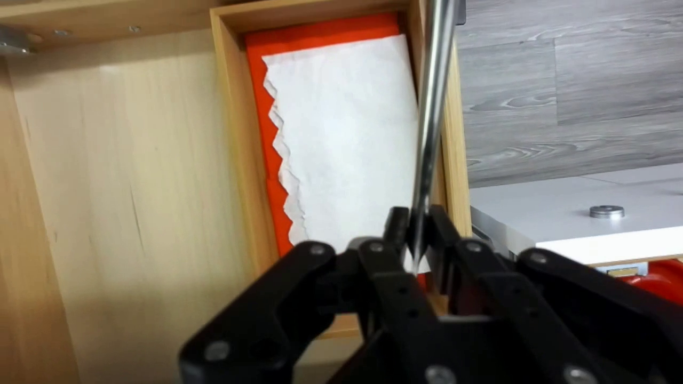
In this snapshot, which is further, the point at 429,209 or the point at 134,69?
the point at 134,69

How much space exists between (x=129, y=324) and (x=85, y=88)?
22.2 cm

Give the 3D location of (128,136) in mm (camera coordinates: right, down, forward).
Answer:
(-193, -51, 351)

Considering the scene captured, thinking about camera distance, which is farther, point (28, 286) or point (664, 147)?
point (664, 147)

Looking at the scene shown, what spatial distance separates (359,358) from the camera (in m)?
0.085

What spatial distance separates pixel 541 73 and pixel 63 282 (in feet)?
3.661

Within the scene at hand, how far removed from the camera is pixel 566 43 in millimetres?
1034

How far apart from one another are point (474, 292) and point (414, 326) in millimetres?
37

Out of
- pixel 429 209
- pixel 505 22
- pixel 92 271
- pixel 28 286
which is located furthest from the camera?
pixel 505 22

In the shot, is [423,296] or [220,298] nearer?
[423,296]

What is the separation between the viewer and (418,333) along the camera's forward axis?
0.081 m

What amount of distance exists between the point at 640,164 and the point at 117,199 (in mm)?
1255

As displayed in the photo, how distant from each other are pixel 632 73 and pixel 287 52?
1.109 meters

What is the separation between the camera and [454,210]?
0.954 feet

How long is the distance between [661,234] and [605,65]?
0.992 meters

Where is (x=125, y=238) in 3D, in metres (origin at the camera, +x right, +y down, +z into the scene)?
(-0.203, 0.042, 0.365)

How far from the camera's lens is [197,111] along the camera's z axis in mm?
348

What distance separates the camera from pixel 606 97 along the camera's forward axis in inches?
41.56

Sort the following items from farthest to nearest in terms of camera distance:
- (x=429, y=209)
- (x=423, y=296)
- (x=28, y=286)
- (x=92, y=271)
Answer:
1. (x=92, y=271)
2. (x=28, y=286)
3. (x=429, y=209)
4. (x=423, y=296)

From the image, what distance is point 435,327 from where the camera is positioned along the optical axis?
83 millimetres

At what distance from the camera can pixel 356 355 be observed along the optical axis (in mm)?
87

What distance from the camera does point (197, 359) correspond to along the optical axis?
8.0 centimetres

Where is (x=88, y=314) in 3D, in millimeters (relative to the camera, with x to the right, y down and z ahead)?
(-245, 116, 375)
